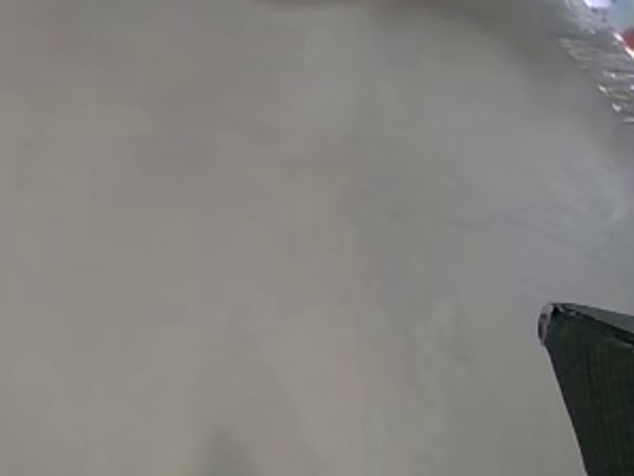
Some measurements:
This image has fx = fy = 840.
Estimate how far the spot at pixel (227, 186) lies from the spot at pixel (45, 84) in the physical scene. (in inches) 3.5 in.
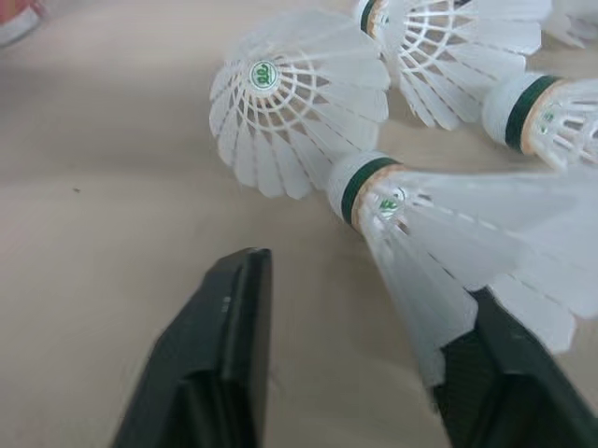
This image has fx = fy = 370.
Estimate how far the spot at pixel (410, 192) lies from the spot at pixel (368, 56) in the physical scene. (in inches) 2.8 in.
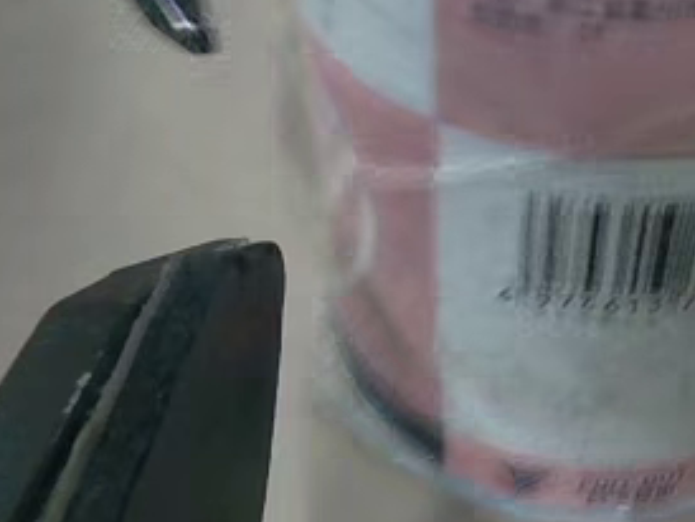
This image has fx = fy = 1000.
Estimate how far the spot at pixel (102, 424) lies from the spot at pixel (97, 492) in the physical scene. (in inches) 0.2 in.
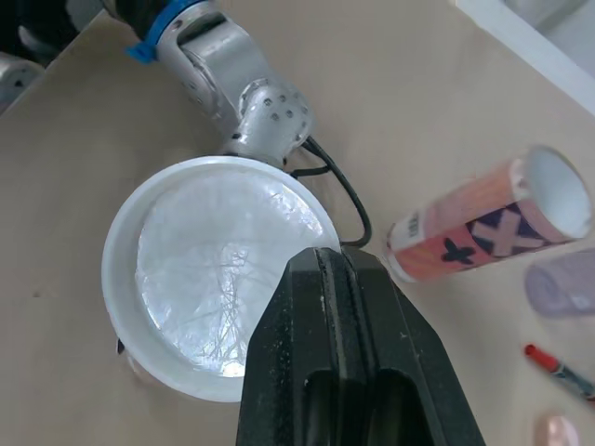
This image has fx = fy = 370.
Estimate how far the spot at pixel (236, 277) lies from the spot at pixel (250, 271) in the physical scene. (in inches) 0.2 in.
